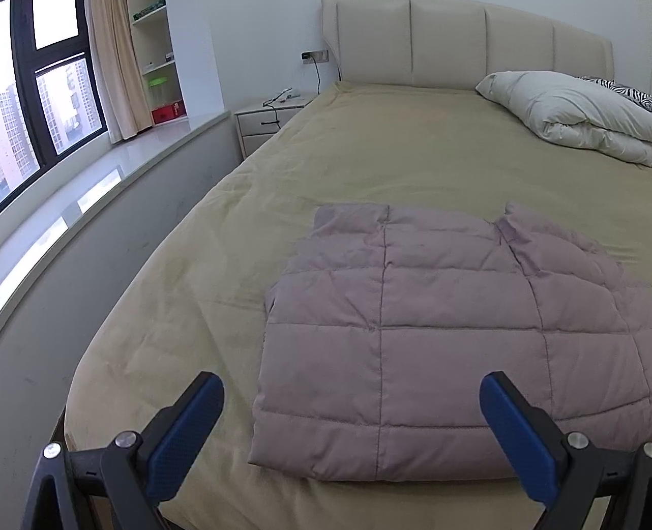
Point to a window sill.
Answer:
(95, 196)

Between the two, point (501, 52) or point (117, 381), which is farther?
point (501, 52)

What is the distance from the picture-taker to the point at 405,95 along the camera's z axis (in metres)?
1.437

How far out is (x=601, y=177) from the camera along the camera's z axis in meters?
0.675

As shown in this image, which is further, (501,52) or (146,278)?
(501,52)

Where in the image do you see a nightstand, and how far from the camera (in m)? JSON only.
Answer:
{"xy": [268, 121], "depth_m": 1.953}

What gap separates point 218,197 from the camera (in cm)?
66.6

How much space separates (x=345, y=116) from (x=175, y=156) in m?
0.982

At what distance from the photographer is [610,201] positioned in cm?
57.5

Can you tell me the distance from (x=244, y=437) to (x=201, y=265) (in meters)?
0.297

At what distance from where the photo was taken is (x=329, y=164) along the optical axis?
75.7 cm

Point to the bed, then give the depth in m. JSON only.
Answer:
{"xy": [399, 158], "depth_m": 0.762}

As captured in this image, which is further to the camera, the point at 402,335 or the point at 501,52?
the point at 501,52

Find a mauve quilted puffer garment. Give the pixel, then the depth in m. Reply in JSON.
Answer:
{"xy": [451, 337], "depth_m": 0.236}

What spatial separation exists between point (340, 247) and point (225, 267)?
21.1 cm

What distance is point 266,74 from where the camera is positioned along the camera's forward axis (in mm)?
2055

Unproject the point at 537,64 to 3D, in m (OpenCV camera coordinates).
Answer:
(1.236, -1.237, 1.284)

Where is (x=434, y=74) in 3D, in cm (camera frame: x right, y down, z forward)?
(65.1, -120.1, 162.1)

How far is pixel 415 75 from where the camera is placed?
1675 millimetres

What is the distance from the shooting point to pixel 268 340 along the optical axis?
0.265m

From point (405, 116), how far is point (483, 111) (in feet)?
1.510
